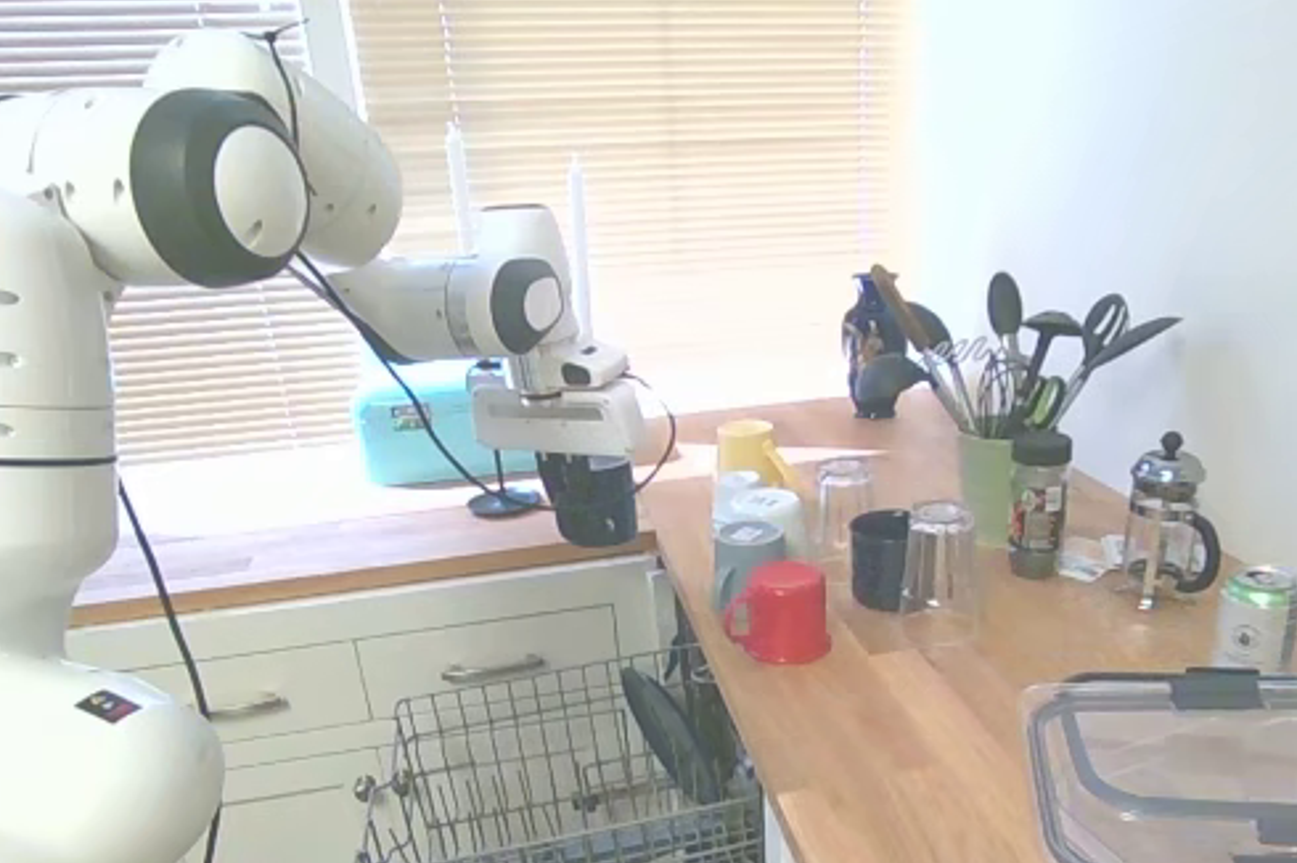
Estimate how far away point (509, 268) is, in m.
0.94
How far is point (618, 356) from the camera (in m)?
1.06
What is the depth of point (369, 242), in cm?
75.3
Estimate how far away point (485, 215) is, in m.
0.99
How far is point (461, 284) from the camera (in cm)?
93.1
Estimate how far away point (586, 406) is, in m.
1.07
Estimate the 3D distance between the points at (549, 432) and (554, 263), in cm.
17.9
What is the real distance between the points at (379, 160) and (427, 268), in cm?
22.4
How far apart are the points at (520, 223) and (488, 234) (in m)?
0.03
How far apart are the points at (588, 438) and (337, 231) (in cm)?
39.4
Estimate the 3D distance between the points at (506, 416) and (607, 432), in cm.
12.5
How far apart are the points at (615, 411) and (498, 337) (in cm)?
15.4
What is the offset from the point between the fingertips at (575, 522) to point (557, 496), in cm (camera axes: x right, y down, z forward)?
-1.7, -2.8, -2.2
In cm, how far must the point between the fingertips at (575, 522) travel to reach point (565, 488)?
4.9
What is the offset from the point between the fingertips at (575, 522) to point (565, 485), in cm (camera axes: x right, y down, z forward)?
-0.7, -3.9, -3.4
